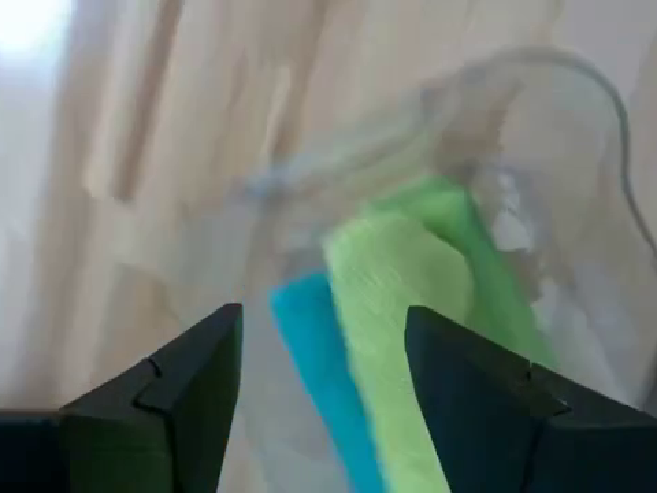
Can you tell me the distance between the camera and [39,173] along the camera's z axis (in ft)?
0.968

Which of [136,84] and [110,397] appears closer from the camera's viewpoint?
[110,397]

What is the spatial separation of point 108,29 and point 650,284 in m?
0.347

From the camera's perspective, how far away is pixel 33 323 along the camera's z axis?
0.984ft

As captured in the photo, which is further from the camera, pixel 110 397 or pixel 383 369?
pixel 383 369

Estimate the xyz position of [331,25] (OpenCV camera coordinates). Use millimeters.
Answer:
(2, -126, 255)

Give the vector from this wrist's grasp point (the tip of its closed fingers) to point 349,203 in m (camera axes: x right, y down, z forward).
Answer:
(0.011, -0.045, 0.146)

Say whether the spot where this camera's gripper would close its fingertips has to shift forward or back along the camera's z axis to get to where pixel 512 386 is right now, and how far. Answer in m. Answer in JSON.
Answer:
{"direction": "back", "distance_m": 0.041}

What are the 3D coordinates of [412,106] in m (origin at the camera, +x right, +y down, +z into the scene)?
(0.046, -0.077, 0.248)

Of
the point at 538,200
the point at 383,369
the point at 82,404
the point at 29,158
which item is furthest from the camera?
the point at 29,158

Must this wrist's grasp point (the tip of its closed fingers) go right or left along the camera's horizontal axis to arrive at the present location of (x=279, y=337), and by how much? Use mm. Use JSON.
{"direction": "left", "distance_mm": 31}

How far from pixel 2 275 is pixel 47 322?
52 mm

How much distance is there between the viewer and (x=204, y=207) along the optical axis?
0.273m

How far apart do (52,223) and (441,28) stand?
10.93 inches

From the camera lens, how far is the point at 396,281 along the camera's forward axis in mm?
196

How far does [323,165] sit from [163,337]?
151mm

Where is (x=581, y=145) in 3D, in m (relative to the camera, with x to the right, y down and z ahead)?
(0.126, -0.050, 0.232)

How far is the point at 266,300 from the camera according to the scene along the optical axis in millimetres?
266

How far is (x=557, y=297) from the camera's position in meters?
0.234

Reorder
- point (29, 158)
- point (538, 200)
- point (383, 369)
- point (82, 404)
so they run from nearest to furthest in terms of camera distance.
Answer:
point (82, 404) < point (383, 369) < point (538, 200) < point (29, 158)

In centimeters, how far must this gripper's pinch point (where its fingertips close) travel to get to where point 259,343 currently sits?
16.8

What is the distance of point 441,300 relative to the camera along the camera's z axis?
0.197m

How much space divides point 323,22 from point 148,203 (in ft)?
0.505

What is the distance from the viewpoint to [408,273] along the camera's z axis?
0.646ft

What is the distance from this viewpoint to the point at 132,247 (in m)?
0.283

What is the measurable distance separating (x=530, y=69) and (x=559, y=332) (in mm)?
135

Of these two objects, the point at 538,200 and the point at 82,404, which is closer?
the point at 82,404
